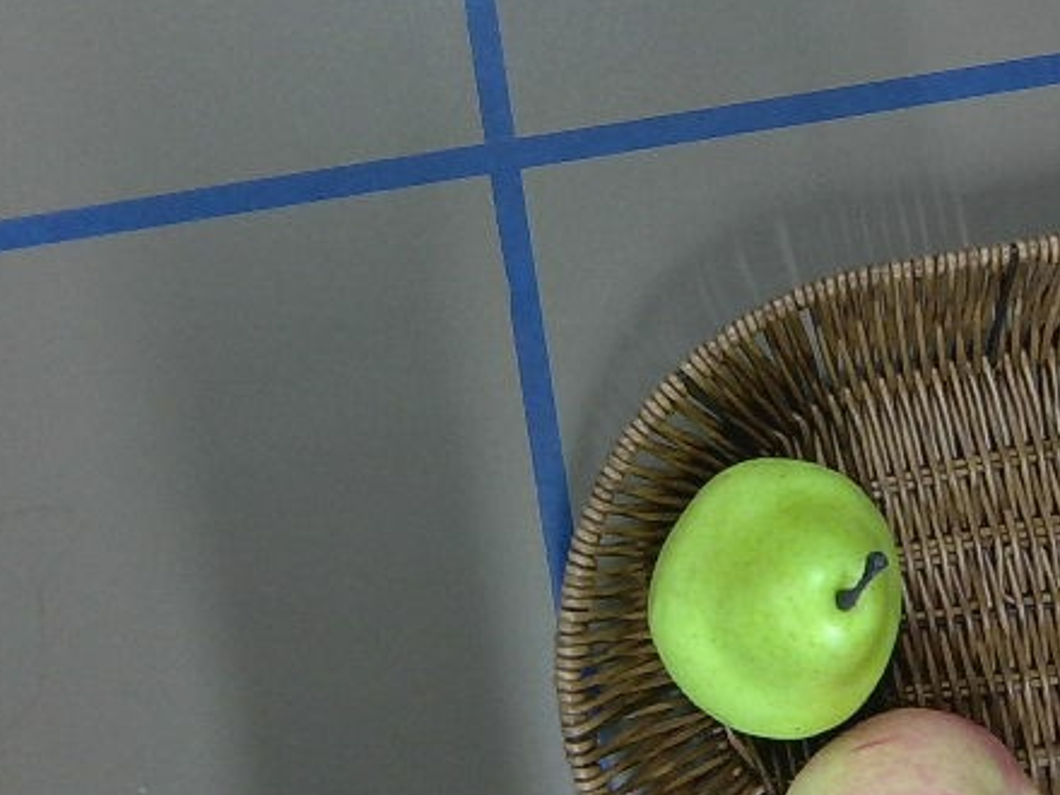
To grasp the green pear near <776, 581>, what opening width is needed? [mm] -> 68 millimetres.
